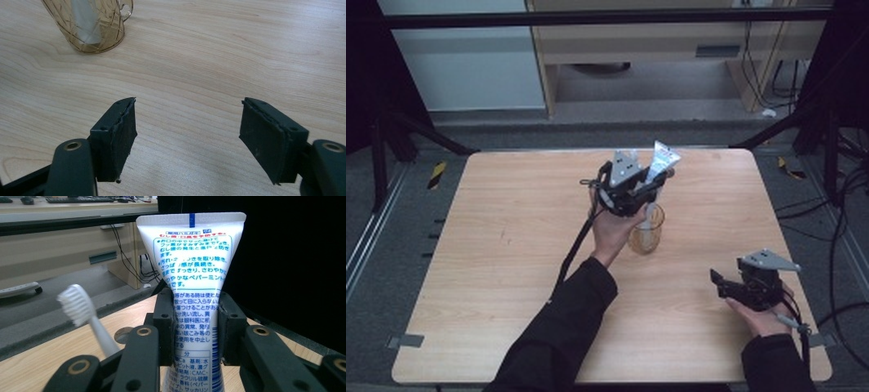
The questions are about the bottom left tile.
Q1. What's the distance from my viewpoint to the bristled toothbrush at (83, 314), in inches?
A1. 4.5 inches

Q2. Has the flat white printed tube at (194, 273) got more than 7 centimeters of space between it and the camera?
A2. yes

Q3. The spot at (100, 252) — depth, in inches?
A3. 50.4 inches

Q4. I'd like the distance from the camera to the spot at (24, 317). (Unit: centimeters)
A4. 124.4 centimeters

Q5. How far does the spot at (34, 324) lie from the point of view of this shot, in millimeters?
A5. 1194 millimeters

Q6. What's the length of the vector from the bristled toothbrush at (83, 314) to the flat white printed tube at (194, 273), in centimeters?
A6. 7.6 centimeters

